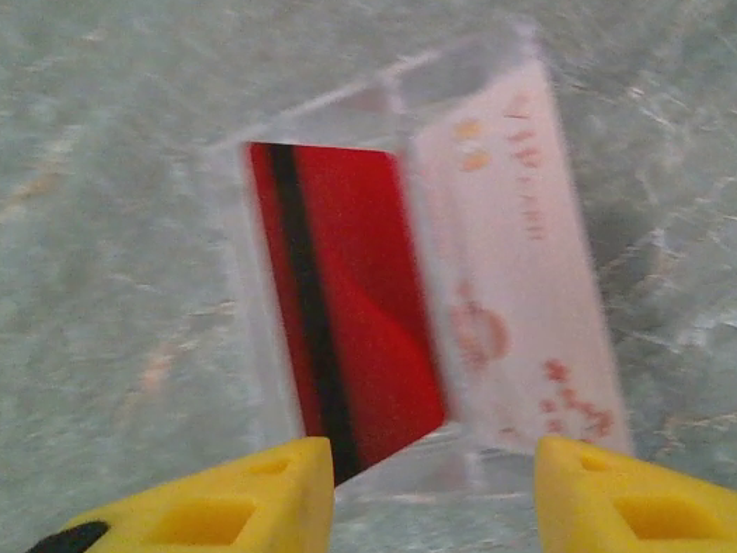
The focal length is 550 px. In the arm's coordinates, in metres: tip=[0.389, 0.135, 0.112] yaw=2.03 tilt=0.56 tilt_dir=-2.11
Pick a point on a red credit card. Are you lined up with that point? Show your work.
Red credit card: at (348, 301)
Spot straight below the gripper: (494, 395)
Error right in the image ≈ -0.039 m
Error up in the image ≈ 0.024 m
Image right, in the arm's axes = (cos(yaw), sin(yaw)) = (cos(2.03), sin(2.03)) = (-0.443, 0.896)
Image up, in the arm's axes = (-sin(yaw), cos(yaw)) = (-0.896, -0.443)
Move = error right · image right + error up · image up = -0.039 · (-0.443, 0.896) + 0.024 · (-0.896, -0.443) = (-0.004, -0.046) m
New position = tip + move = (0.389, 0.135) + (-0.004, -0.046) = (0.385, 0.089) m
Distance to move = √((-0.004)² + (-0.046)²) = 0.046 m
Lined up (within 0.02 m)? 0.046 ≥ 0.02, so no
